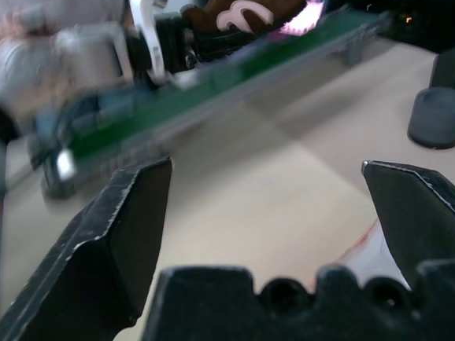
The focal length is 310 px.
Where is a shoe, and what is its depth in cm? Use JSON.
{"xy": [258, 10], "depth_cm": 32.4}
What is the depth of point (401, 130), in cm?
44.9
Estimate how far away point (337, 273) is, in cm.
5.3
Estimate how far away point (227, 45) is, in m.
0.337
